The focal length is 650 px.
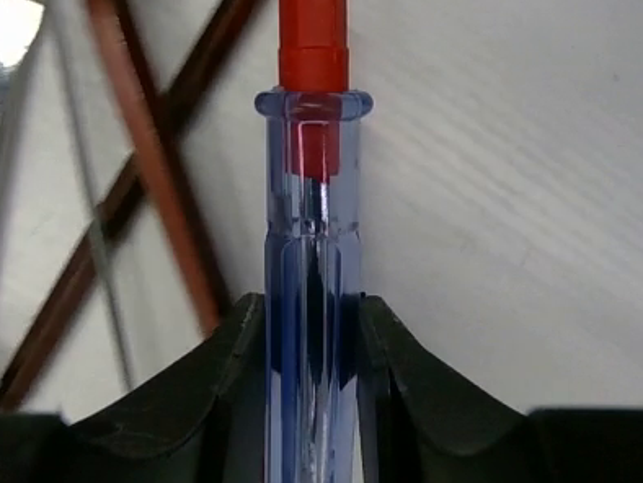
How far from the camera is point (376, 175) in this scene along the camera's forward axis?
16.1 cm

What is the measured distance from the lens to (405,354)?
103mm

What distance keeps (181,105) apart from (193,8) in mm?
22

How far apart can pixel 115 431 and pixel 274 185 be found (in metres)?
0.069

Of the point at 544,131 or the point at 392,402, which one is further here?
the point at 544,131

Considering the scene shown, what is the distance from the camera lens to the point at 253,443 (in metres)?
0.116

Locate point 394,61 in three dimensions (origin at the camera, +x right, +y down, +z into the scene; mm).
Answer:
(18, -44, 154)

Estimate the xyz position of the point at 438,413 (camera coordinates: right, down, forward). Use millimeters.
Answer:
(14, 21, 79)

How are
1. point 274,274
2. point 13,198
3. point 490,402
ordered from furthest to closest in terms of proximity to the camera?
point 13,198 > point 274,274 > point 490,402

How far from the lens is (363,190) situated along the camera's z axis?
0.161 meters

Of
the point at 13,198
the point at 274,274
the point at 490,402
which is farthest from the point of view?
the point at 13,198

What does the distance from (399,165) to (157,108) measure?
0.196 feet

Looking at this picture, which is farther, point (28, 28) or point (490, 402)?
point (28, 28)

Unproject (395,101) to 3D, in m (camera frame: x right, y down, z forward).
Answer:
(0.018, -0.034, 0.156)

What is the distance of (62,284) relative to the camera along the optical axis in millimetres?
158

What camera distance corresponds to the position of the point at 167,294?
164 millimetres

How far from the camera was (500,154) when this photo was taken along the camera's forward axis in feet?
0.531

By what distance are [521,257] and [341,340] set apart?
0.061m

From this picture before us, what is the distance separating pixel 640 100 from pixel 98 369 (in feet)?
0.509

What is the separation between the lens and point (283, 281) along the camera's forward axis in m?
0.133

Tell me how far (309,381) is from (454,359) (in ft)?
0.185

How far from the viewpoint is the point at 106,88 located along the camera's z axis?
15.0 centimetres

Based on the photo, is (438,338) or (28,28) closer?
(28,28)
